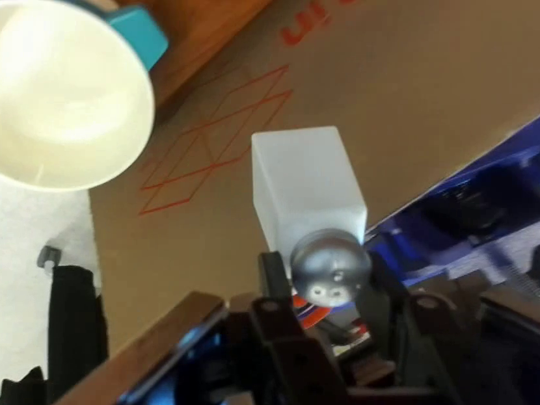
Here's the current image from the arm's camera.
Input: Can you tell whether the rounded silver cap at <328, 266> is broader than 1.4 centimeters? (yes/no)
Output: Yes.
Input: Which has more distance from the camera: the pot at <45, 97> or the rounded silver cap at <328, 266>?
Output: The farther one is the pot.
